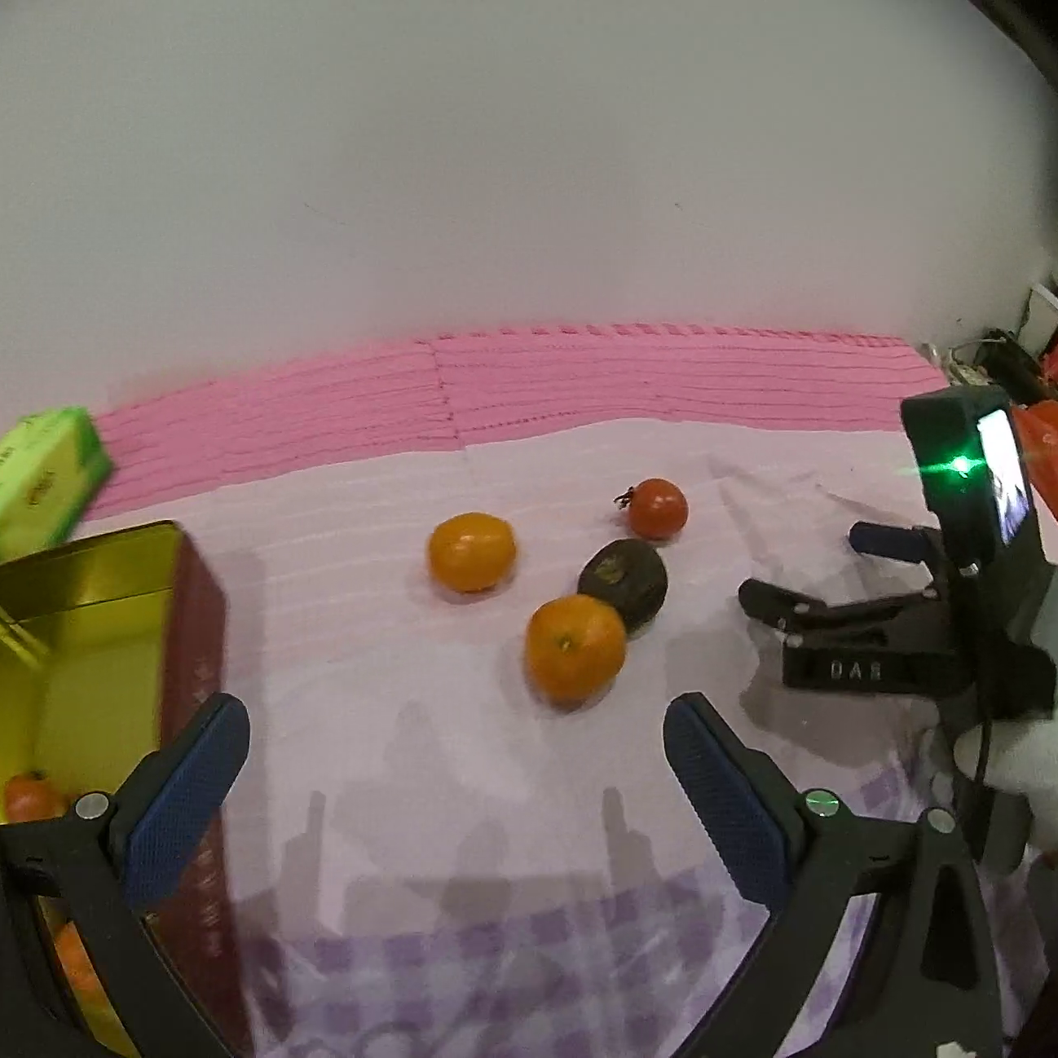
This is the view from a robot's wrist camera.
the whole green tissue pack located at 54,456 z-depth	25cm
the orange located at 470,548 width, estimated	4cm
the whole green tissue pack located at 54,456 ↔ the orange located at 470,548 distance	28cm
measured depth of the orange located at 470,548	21cm
